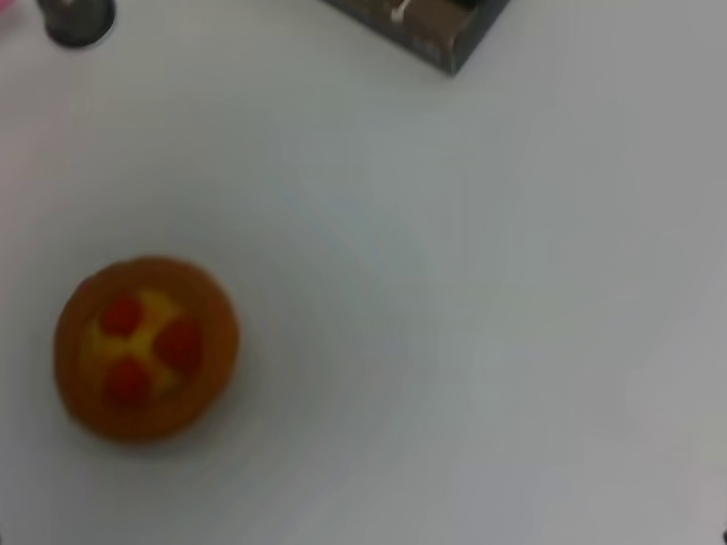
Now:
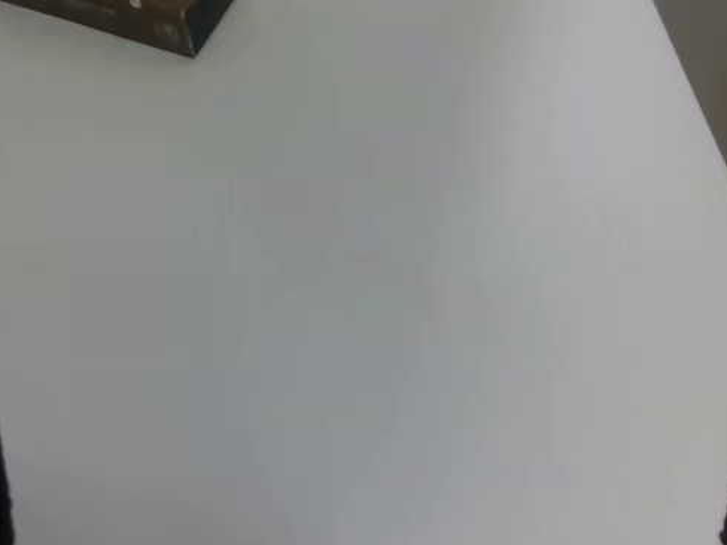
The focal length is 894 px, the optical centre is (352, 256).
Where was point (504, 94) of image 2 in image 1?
out of view
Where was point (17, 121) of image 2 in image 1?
[245, 135]
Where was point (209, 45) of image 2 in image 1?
[474, 57]
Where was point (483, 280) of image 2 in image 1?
out of view
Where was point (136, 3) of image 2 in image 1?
[398, 16]
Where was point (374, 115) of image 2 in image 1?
[666, 208]
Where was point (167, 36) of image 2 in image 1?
[427, 52]
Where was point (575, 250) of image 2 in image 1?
out of view
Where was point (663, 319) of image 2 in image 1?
out of view
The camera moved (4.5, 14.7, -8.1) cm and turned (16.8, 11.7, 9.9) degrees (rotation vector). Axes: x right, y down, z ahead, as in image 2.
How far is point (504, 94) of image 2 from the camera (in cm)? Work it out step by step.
Match in image 1: out of view, so can't triangulate
Depth by eye ≈ 46.5 cm
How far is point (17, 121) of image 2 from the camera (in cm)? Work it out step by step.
Match in image 1: (245, 135)
Lens distortion: small
Corrected for the turn = (245, 135) rotated by (-16.8, -11.7, -9.9) degrees = (53, 437)
Parallax in y = 437 - 121 = 316 px
Pixels from centre = 437 - 256 = 181 px
Depth = (focal length · move down - pixels from centre · move ahead) / parallax = (894 · 14.7 - 181 · (-8.1)) / 316 = (13141.8 - (-1466.1)) / 316 = 14607.9 / 316 = 46.2 cm
